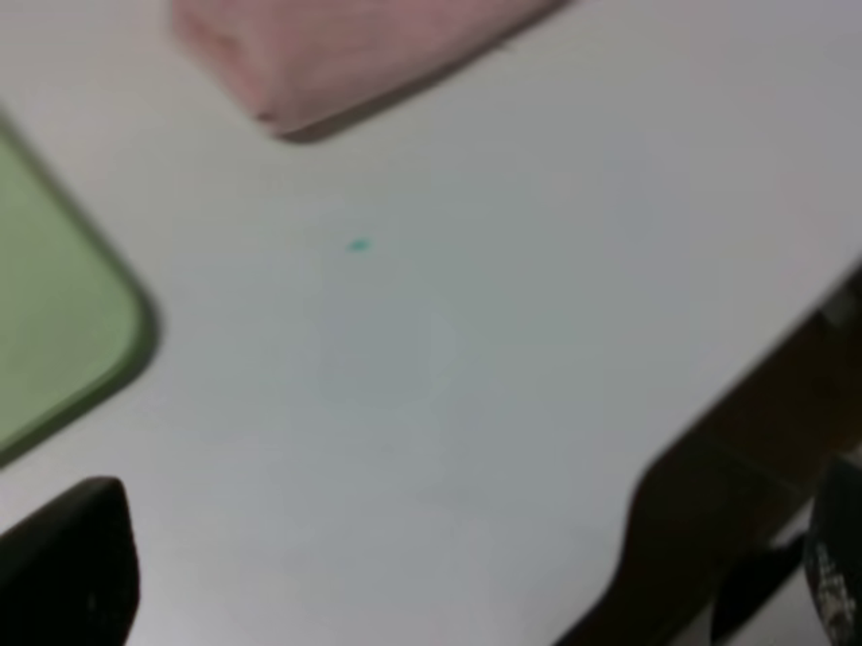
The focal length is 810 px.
To be in line with the towel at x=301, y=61, the fingertips should slide 64mm to the left.
In the wrist camera image, pointing straight at the towel requires the gripper to move up.
